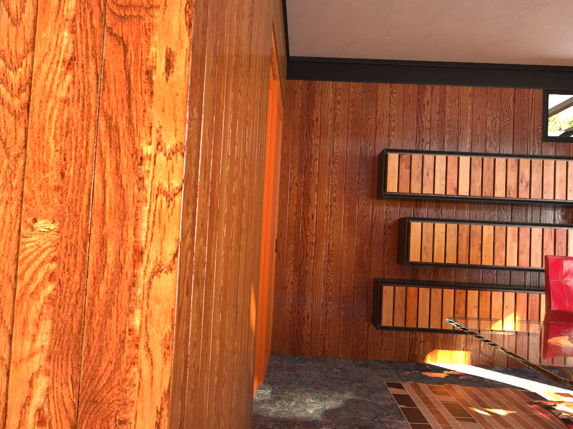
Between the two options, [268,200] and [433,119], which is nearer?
[268,200]

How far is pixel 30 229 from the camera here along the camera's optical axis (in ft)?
2.73

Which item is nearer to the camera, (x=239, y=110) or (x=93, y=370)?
(x=93, y=370)

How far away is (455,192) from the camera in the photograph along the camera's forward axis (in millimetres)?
3924

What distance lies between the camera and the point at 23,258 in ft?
2.73

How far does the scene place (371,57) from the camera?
4266 mm

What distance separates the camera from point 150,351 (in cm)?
82

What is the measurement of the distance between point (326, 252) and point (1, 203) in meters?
3.52

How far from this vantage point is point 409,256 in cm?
394

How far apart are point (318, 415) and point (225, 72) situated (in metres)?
2.18

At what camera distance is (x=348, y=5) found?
3.36 metres

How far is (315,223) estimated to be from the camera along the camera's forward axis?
14.0ft

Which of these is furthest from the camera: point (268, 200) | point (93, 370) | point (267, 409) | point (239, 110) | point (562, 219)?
point (562, 219)

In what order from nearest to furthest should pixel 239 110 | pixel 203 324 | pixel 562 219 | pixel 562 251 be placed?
pixel 203 324
pixel 239 110
pixel 562 251
pixel 562 219

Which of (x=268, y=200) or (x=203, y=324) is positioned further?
(x=268, y=200)

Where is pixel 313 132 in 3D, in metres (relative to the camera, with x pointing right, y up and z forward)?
(0.23, 0.72, 4.31)

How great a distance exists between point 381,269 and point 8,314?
364cm

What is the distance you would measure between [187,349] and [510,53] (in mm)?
4022

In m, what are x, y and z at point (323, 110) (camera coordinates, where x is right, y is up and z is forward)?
(0.32, 0.90, 4.32)

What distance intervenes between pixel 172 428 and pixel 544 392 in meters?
3.38

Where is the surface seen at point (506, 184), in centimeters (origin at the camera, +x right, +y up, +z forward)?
(175, 24, 394)

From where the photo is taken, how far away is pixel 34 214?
84 centimetres

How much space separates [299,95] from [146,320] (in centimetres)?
373
